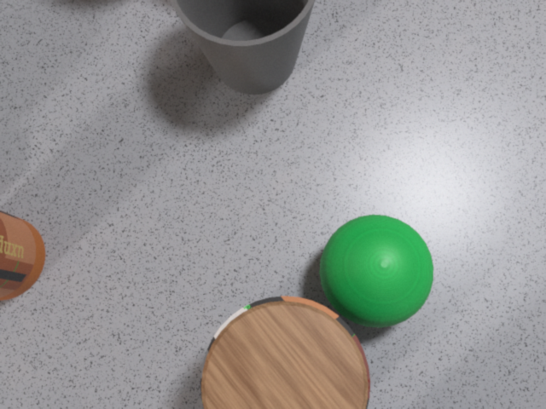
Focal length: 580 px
**How far is the spot at (221, 173) from where the picture was taken? (in mm) Leave out the unit.**
396

**How far is the spot at (316, 386) from where the picture was taken? (in mm) Leave out the unit.**
266

**How far is the ball at (376, 271) from where the picture was taken? (in mm) Leave out the unit.**
312

**How far is the spot at (287, 158) from where the picture was taken? (in mm) Leave out the unit.**
396

